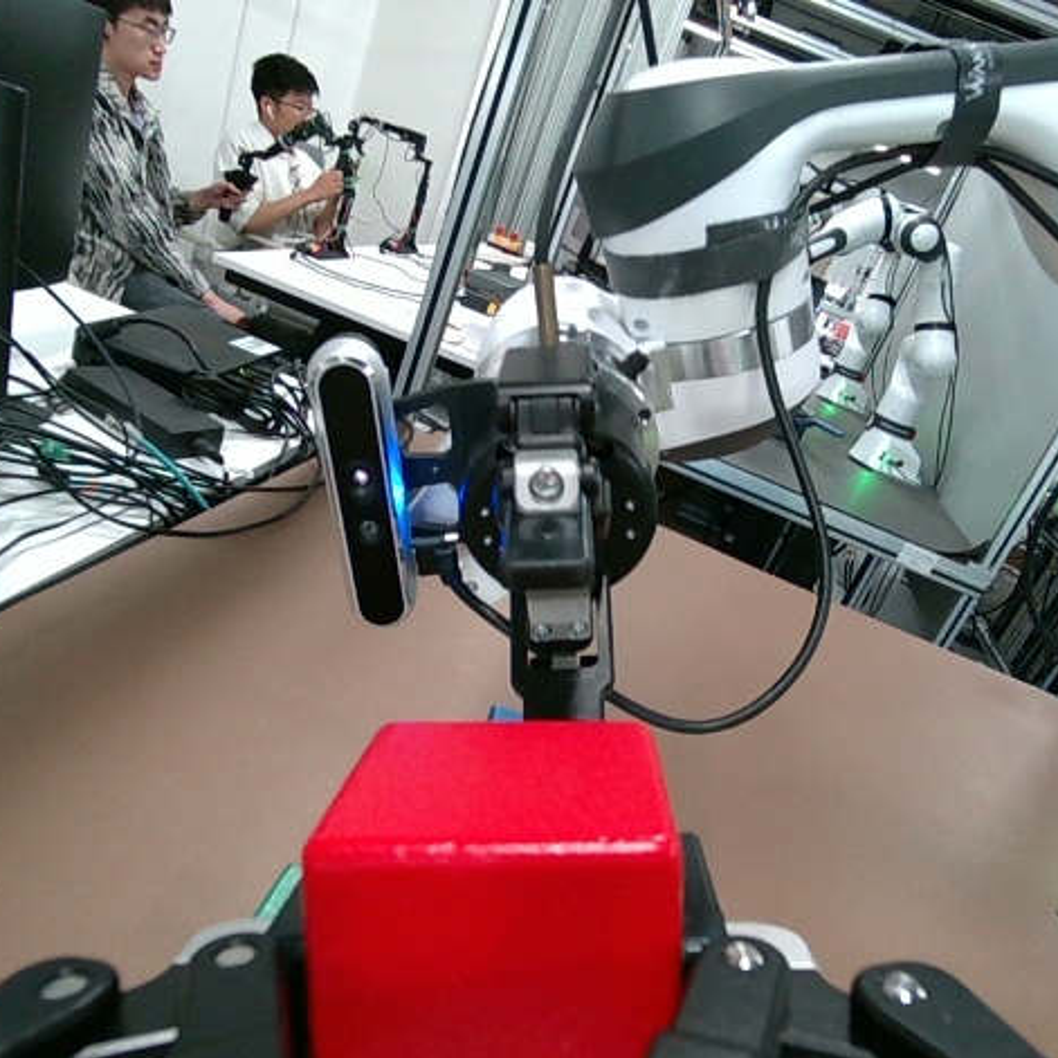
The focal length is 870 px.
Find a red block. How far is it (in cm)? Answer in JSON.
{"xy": [497, 874], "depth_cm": 11.2}
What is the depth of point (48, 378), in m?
0.977
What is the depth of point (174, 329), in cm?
118.0
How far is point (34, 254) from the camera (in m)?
0.998
